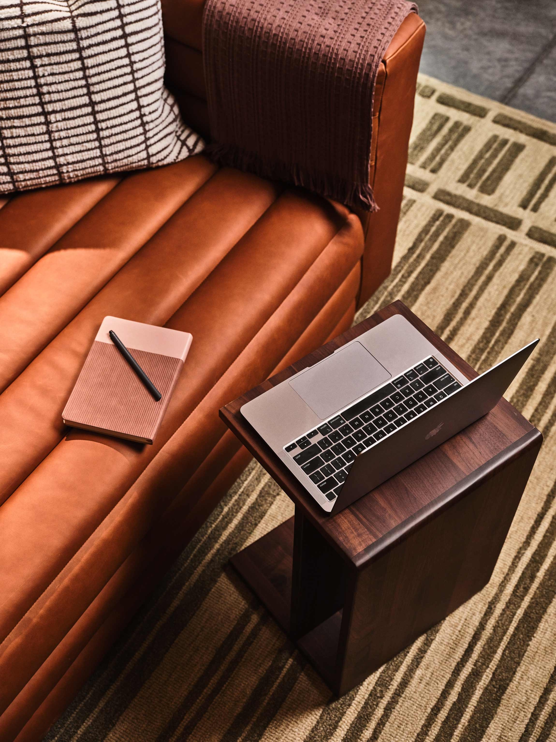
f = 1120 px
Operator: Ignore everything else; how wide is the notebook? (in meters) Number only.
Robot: 0.15
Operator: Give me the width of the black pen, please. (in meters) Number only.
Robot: 0.01
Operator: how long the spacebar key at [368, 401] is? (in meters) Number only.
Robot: 0.09
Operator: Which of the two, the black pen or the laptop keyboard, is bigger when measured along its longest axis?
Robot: laptop keyboard
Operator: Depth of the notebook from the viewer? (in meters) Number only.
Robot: 1.70
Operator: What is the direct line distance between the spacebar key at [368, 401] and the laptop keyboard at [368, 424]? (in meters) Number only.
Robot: 0.04
